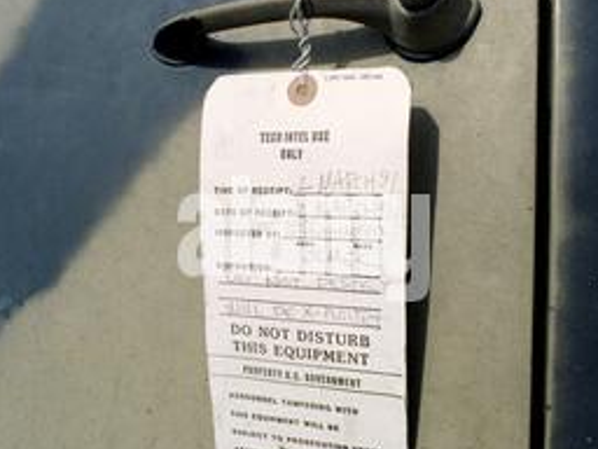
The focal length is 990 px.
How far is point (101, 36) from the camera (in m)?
0.581
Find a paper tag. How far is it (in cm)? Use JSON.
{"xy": [309, 270], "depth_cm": 51.2}
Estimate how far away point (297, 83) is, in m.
0.517
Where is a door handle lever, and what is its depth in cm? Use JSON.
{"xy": [384, 10], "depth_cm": 48.5}
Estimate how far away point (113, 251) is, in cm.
56.5
